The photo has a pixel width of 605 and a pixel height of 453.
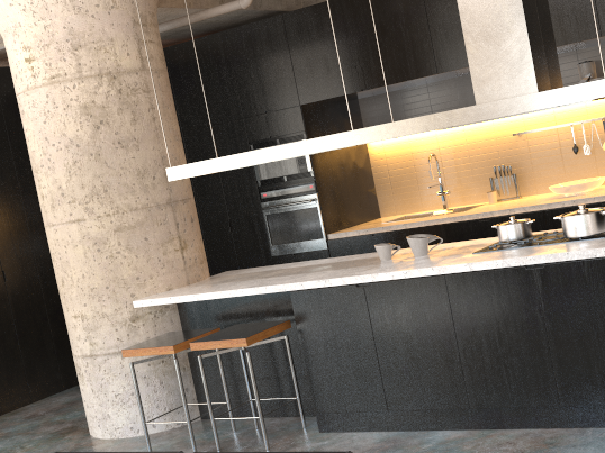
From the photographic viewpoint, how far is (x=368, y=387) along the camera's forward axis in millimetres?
5919

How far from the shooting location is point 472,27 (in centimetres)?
546

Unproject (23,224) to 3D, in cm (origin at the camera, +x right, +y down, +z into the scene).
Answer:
(-252, -2, 934)

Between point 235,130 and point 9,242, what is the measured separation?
89.8 inches

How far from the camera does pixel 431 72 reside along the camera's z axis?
838 cm

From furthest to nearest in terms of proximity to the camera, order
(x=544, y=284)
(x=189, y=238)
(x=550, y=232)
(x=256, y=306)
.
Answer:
(x=189, y=238)
(x=256, y=306)
(x=550, y=232)
(x=544, y=284)

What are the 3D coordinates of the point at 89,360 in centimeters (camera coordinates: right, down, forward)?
(-149, 94, 720)

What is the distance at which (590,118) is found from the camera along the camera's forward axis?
8.66 meters

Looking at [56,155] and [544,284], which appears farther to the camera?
[56,155]

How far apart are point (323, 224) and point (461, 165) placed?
1456 millimetres

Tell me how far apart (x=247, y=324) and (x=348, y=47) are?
3272 millimetres

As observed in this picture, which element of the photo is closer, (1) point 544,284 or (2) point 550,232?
(1) point 544,284

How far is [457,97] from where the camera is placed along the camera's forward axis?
9.38 meters

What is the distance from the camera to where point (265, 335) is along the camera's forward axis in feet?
20.2

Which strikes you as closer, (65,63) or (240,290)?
(240,290)

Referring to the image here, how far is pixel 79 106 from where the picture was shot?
696cm

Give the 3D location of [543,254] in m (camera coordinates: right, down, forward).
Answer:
(1.26, 0.15, 5.13)

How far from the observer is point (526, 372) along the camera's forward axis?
5299 mm

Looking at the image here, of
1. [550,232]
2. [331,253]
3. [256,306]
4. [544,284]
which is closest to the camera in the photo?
[544,284]

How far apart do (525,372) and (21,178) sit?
5682 millimetres

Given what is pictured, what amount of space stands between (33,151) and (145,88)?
0.90 meters

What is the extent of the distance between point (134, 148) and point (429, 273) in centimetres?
252

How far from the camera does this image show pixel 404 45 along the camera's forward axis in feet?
27.8
